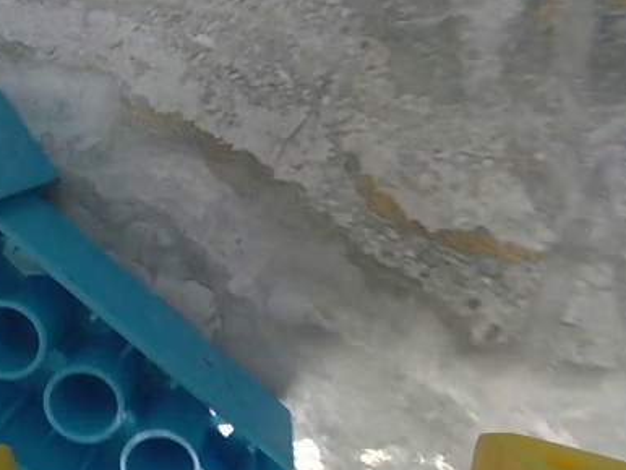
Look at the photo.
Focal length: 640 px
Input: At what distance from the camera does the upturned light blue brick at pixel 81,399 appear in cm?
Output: 10.2 centimetres
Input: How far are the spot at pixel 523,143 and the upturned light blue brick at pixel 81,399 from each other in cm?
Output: 8.8 centimetres
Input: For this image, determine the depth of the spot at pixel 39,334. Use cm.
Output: 9.4 centimetres
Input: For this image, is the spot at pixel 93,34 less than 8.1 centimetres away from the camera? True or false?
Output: false
